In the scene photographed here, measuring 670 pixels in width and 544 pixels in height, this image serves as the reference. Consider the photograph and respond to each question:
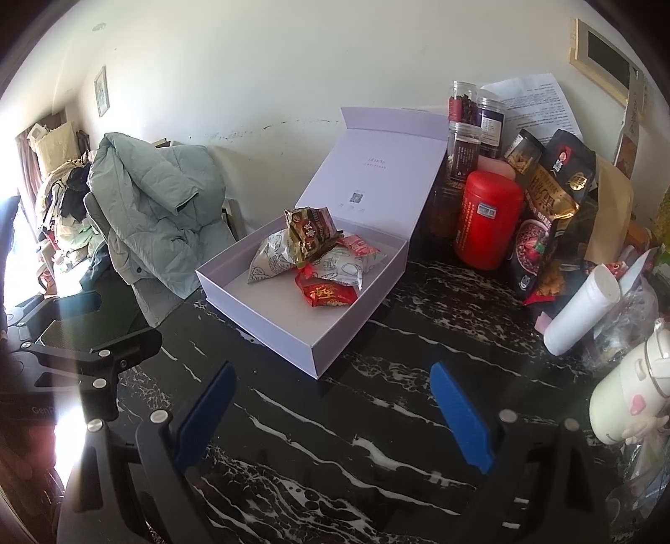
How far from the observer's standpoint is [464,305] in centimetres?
34.1

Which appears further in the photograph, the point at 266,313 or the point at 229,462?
the point at 266,313

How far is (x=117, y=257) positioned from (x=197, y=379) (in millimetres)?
649

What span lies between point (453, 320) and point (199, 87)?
3.522 feet

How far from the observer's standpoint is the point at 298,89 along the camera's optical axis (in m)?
0.54

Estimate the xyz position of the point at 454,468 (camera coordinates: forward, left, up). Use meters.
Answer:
(0.183, -0.117, -0.172)

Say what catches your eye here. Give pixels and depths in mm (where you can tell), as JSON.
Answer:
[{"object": "box", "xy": [293, 334]}, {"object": "red canister", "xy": [486, 217], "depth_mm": 332}]

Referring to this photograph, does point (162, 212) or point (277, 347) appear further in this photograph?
point (162, 212)

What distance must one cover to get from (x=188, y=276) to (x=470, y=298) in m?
0.78

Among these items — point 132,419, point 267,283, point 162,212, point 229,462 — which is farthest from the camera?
point 162,212

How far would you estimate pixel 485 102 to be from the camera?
1.028 feet

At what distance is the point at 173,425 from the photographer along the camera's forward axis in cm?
6.3

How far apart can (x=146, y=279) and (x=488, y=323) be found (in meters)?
0.93

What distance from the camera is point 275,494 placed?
177mm

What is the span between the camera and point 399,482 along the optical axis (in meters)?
0.18

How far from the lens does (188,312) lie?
35.7 cm

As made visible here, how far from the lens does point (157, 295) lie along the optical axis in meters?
0.71

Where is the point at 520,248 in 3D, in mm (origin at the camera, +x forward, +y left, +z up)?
(333, -305, 67)
